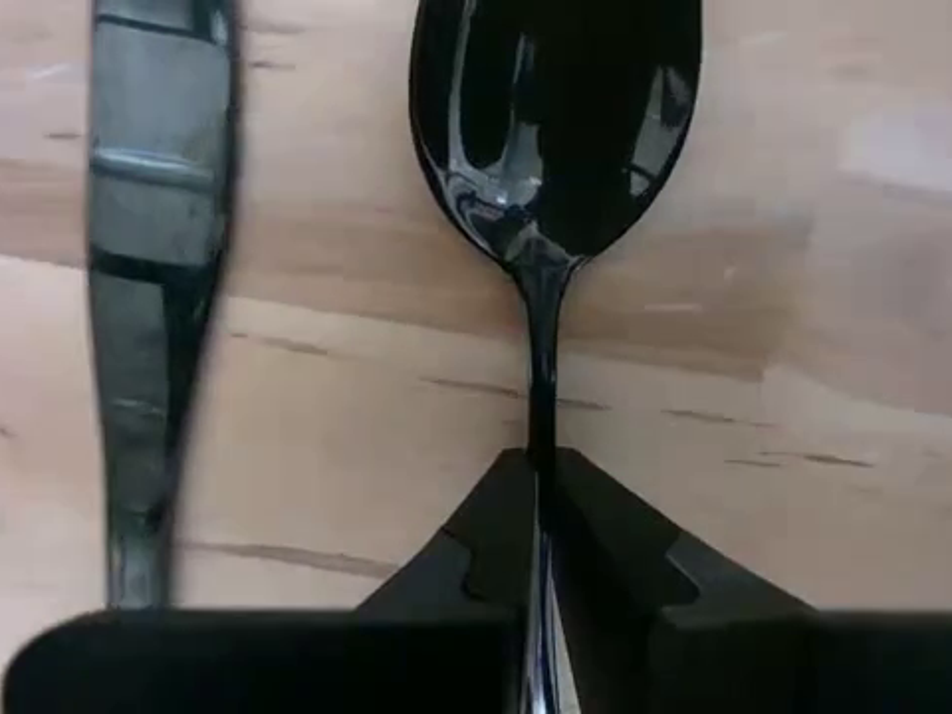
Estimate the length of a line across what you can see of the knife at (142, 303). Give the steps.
True span ≈ 1.8 cm
Opposite edges: (89, 302), (210, 305)
Apparent span = √((210 - 89)² + (305 - 302)²) = 121 px
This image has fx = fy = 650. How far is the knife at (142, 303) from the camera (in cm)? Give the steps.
Distance from the camera = focal length · true span / apparent span = 650 · 1.8 / 121 = 9.7 cm
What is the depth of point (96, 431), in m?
0.105
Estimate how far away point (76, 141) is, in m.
0.091
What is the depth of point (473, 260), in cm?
9.8
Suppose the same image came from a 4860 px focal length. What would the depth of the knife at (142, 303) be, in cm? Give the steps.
Distance from the camera = focal length · true span / apparent span = 4860 · 1.8 / 121 = 72.3 cm
